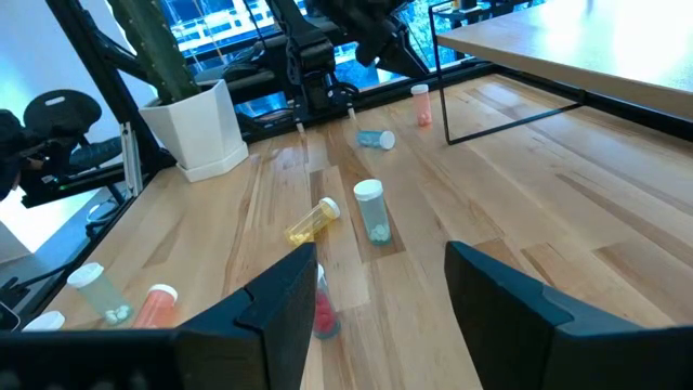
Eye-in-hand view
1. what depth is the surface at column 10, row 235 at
229.1 centimeters.
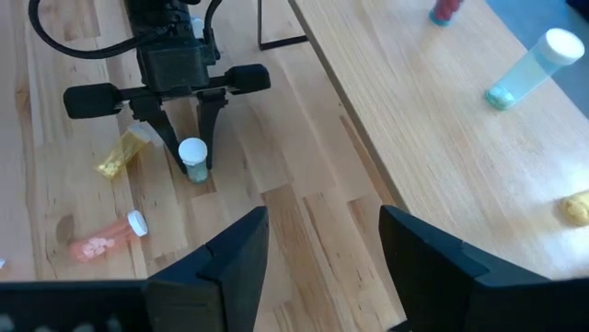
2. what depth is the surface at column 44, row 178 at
31.6 centimeters.
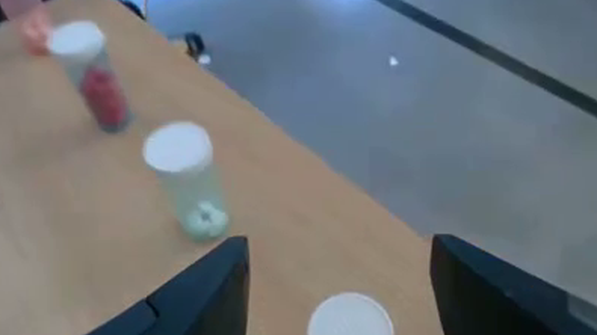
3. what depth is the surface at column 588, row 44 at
176.8 centimeters.
